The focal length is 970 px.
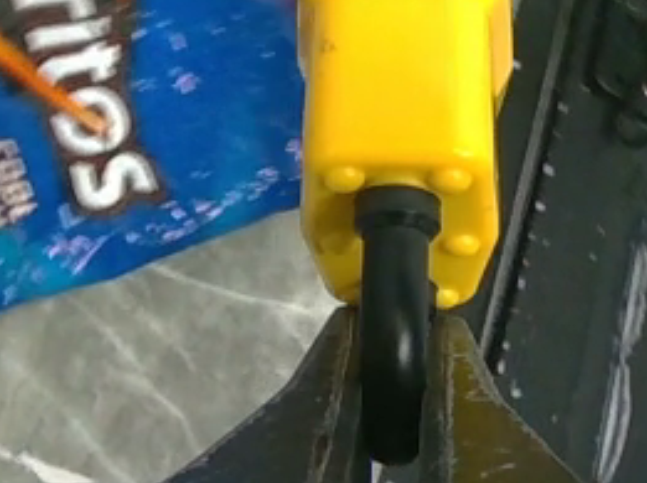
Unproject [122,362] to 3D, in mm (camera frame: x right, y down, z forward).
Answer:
(-70, 43, 358)

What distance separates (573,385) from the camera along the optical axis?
1.426 feet

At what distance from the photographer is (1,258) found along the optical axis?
32.3 centimetres

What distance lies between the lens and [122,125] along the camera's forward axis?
348mm

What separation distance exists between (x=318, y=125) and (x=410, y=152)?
0.45 inches

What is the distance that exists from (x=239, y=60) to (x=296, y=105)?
2.7 cm

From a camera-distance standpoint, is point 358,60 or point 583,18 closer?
point 358,60

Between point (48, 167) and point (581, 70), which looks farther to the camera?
point (581, 70)

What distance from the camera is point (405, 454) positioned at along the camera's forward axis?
0.09 meters

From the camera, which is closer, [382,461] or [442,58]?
[382,461]

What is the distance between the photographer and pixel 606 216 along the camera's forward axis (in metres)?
0.47

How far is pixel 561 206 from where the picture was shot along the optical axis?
0.46m

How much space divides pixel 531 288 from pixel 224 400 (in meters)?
0.15

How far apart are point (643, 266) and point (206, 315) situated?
0.732 ft

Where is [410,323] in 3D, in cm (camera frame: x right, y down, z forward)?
(1.0, 0.9, 11.3)

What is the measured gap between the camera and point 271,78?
0.37 meters

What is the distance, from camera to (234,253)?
386 mm
